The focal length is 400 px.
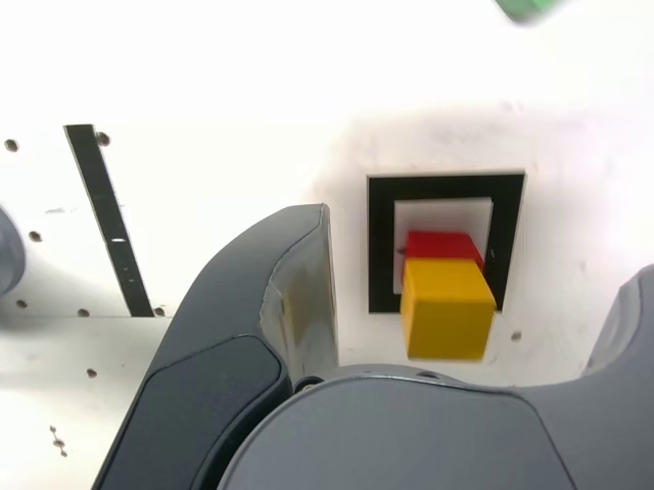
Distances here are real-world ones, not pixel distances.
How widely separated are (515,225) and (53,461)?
49.9cm

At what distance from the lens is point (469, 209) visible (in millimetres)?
258

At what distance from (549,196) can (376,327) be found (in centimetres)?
14.9

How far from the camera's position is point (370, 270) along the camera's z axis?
28.3 centimetres

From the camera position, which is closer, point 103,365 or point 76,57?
point 76,57

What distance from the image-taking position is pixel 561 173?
243 mm

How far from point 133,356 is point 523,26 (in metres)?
0.364

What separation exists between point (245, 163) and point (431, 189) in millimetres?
119

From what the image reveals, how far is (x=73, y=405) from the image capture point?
1.219ft

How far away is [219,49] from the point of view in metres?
0.225

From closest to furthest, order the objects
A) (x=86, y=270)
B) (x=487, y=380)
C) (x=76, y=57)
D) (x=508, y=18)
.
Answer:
(x=508, y=18) → (x=76, y=57) → (x=86, y=270) → (x=487, y=380)

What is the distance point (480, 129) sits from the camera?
235 mm

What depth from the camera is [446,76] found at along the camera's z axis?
0.223m

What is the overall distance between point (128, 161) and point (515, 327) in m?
0.297

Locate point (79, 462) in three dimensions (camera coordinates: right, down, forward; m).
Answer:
(-0.255, 0.227, 0.412)

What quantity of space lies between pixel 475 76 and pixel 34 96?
265 millimetres

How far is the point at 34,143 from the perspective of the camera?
25.7 cm

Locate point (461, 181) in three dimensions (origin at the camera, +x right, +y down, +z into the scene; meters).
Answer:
(0.086, -0.040, 0.250)

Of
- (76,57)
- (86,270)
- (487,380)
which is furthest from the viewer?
(487,380)

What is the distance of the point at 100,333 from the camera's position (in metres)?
0.327

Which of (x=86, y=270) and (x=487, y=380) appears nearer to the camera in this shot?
(x=86, y=270)

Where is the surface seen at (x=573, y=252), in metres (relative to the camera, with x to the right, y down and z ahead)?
(0.168, 0.005, 0.267)
